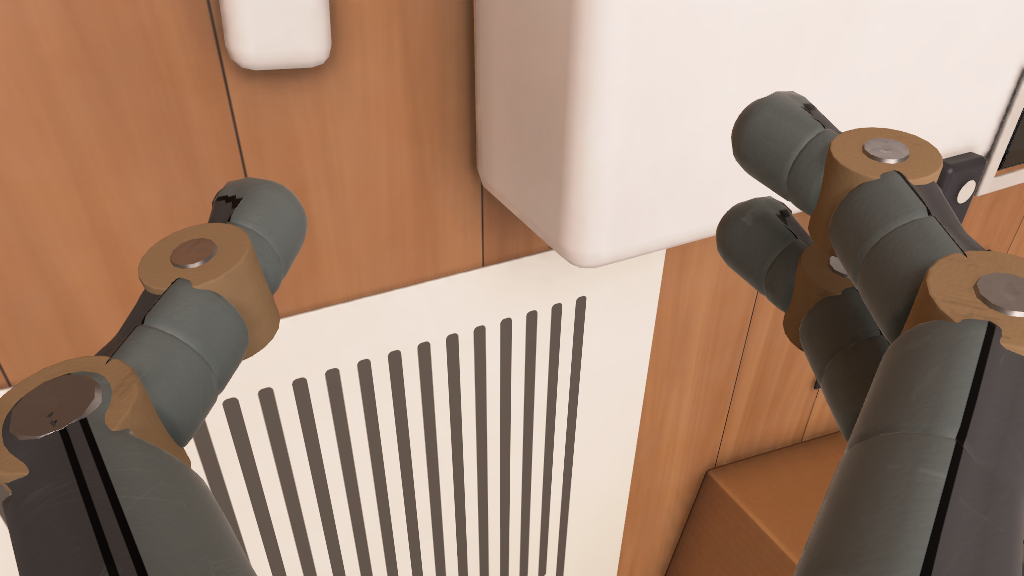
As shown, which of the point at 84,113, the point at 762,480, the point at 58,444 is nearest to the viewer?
the point at 58,444

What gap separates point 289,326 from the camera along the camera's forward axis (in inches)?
16.95

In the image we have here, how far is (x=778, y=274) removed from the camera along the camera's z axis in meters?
0.11

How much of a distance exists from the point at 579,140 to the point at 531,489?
1.324ft

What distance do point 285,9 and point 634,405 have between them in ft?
1.49

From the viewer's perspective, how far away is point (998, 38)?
406 millimetres

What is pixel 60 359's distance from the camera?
1.241 ft

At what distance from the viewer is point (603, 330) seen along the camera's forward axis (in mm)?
568

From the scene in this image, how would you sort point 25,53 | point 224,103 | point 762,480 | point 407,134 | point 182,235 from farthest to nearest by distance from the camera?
point 762,480 → point 407,134 → point 224,103 → point 25,53 → point 182,235

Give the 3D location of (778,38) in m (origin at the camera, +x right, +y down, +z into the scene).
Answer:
(0.126, -0.118, 0.328)

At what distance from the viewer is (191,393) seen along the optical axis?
8.7 cm

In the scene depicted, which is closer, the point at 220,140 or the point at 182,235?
the point at 182,235

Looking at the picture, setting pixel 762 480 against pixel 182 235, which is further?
pixel 762 480

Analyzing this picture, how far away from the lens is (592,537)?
72.2 cm

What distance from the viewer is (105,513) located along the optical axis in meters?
0.07

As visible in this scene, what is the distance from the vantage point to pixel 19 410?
0.08 meters

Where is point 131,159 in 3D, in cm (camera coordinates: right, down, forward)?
(-18.9, -6.4, 34.5)

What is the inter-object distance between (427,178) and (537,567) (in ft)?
1.48

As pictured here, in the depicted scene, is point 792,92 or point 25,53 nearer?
point 792,92

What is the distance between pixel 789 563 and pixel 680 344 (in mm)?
248

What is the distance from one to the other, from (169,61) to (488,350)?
0.28 metres

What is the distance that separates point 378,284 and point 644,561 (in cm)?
53.8

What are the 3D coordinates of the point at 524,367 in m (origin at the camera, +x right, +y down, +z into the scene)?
(0.010, 0.063, 0.547)
